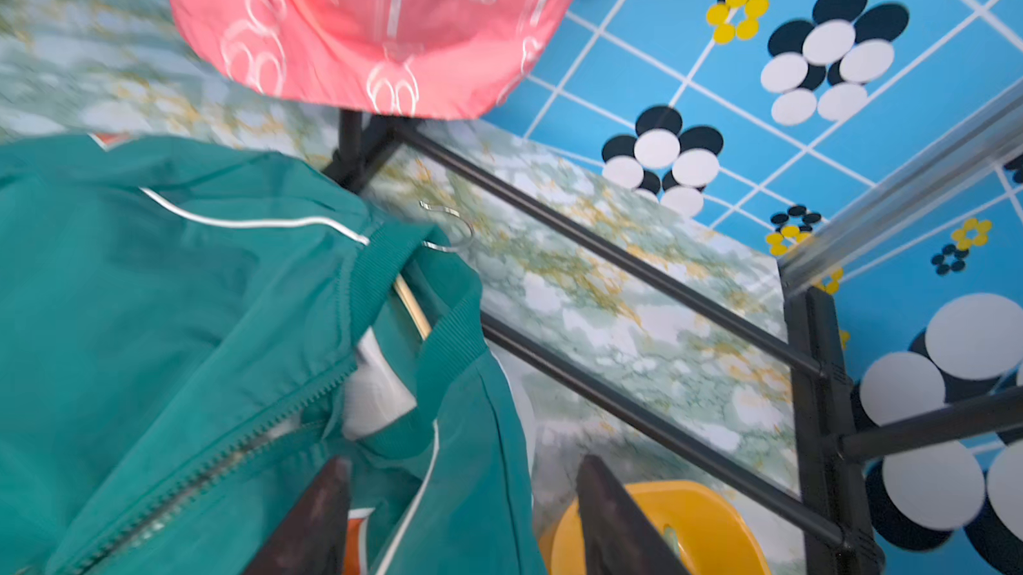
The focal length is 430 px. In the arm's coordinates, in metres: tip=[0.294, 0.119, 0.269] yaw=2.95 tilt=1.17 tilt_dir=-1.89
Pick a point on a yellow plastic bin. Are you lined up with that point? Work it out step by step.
Yellow plastic bin: at (712, 525)
Going straight down, the gripper lands at: (390, 540)
Offset right in the image ≈ 0.254 m
Offset up in the image ≈ 0.028 m
Image right, in the arm's axes = (cos(yaw), sin(yaw)) = (cos(2.95), sin(2.95)) = (-0.982, 0.190)
Image up, in the arm's axes = (-sin(yaw), cos(yaw)) = (-0.190, -0.982)
Move = offset right × image right + offset up × image up = 0.254 × (-0.982, 0.190) + 0.028 × (-0.190, -0.982) = (-0.255, 0.021) m
Goal = tip + move = (0.294, 0.119) + (-0.255, 0.021) = (0.039, 0.140) m
Length of the move = √((-0.255)² + 0.021²) = 0.256 m
Lined up (within 0.02 m)? 0.256 ≥ 0.02, so no
